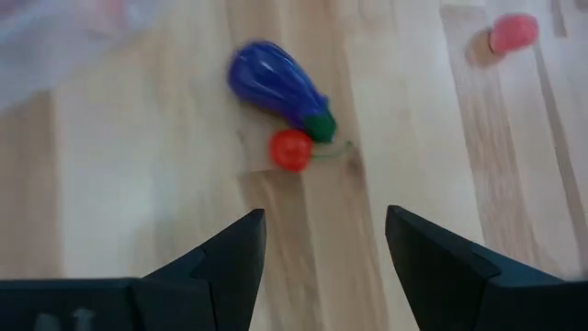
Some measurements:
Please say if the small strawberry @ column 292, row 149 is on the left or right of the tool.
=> left
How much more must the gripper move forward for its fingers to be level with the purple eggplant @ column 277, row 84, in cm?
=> 7.4 cm
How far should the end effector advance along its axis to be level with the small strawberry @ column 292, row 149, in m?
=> 0.069 m
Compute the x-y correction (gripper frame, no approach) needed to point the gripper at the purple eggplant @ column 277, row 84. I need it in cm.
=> left: 2.1 cm and up: 4.3 cm
